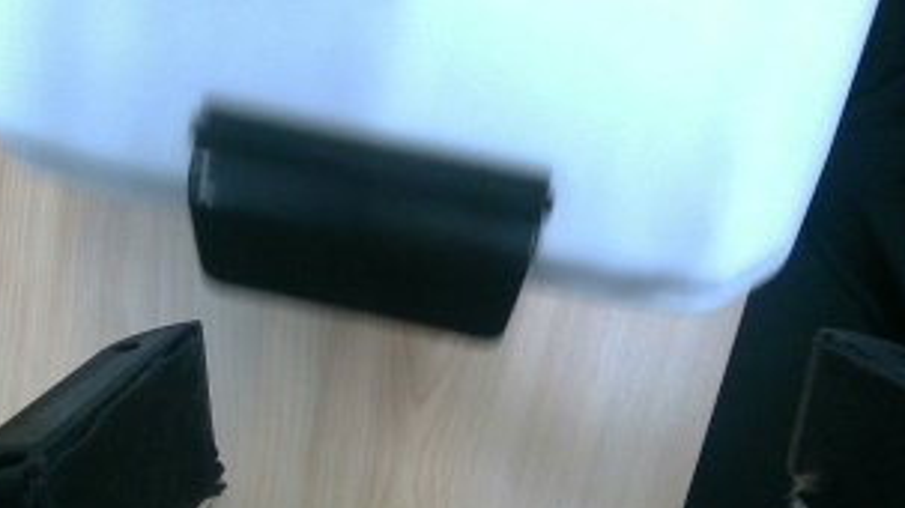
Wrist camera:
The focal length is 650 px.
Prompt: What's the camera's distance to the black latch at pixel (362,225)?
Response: The depth is 12.6 cm.

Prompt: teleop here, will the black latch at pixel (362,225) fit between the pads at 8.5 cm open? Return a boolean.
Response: true

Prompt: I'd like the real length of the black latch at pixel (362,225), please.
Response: 6.8 cm or so.

